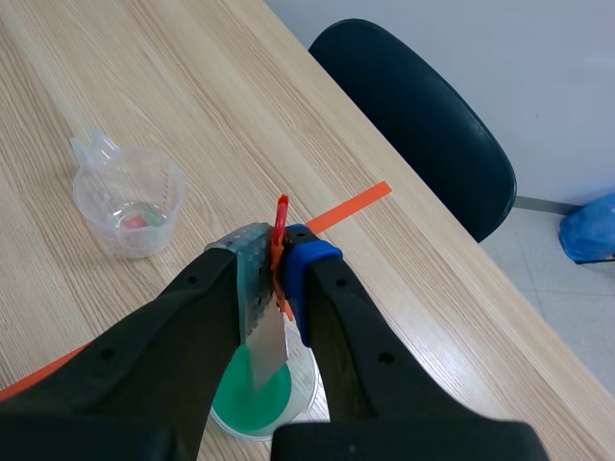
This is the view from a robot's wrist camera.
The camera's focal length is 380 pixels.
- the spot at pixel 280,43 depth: 633 millimeters
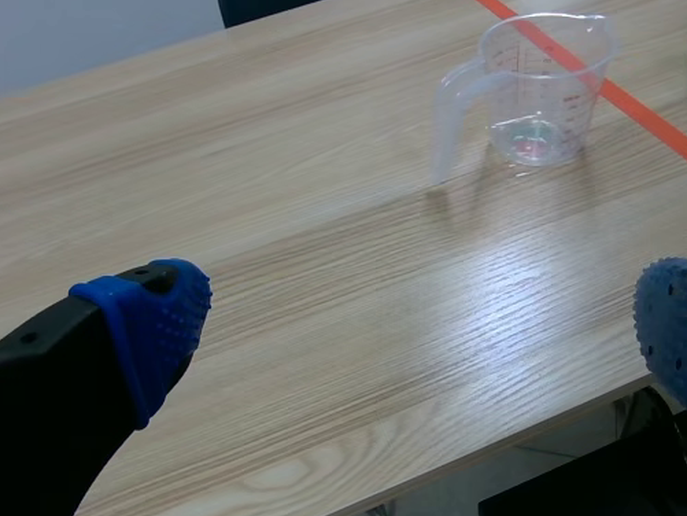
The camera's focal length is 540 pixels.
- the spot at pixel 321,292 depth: 364 millimeters
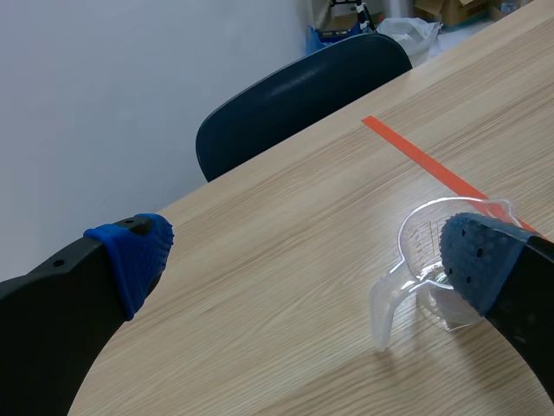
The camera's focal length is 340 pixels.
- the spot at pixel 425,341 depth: 312 millimeters
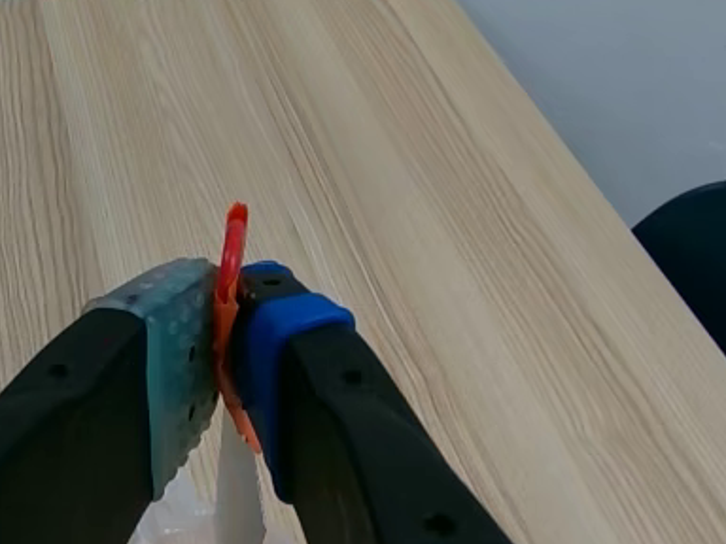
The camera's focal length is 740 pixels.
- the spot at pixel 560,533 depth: 432 millimeters
